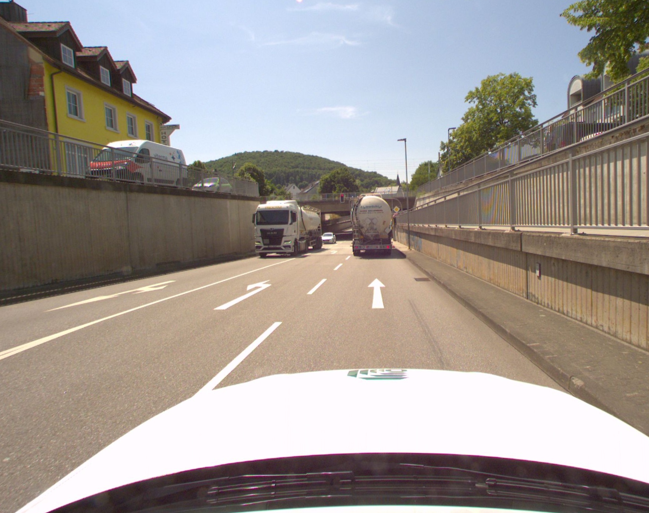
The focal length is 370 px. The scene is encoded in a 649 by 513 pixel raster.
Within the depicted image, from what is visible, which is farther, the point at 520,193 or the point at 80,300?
the point at 80,300

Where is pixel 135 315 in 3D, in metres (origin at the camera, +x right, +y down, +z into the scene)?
(-3.53, 1.09, 7.70)

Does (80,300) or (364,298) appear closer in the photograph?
(364,298)

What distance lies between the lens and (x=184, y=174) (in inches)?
789

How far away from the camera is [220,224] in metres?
24.2

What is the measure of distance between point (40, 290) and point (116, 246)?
4031 mm

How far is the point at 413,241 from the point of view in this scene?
27.6 metres

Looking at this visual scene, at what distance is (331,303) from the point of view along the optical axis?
8194 mm

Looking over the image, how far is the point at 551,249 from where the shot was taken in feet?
17.7

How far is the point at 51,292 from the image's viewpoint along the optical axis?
35.8 feet

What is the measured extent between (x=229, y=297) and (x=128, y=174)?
941 centimetres

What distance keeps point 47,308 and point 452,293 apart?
29.3ft

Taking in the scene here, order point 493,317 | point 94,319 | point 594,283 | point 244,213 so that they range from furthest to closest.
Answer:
point 244,213 > point 94,319 > point 493,317 > point 594,283

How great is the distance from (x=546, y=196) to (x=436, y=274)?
5734 mm

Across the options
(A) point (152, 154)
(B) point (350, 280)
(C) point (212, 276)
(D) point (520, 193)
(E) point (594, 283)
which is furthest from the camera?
(A) point (152, 154)

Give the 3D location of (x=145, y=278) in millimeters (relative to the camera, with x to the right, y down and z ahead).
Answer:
(-6448, 743, 14686)

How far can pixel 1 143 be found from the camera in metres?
22.5

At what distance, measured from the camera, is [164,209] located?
18.2m

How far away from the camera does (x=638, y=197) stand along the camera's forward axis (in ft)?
12.0

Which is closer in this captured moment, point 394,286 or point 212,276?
point 394,286

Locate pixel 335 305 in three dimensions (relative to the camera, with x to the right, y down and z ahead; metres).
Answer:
(0.29, 1.00, 7.90)

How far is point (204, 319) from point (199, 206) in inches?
625

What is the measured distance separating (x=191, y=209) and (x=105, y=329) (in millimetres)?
14747
